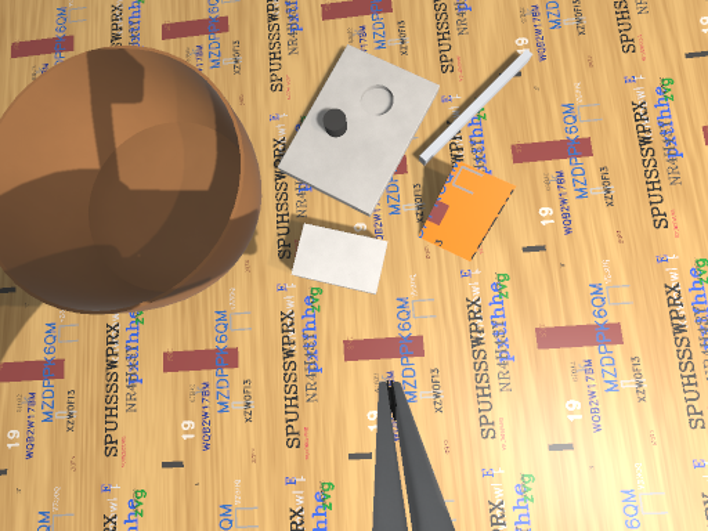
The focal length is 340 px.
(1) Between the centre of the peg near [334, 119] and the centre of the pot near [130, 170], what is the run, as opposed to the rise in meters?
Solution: about 0.211 metres
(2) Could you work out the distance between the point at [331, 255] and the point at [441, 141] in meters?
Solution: about 0.177 metres
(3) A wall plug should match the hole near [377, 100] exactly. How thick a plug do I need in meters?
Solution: about 0.038 metres
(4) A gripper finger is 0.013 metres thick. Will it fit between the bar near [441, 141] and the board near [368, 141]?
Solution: yes
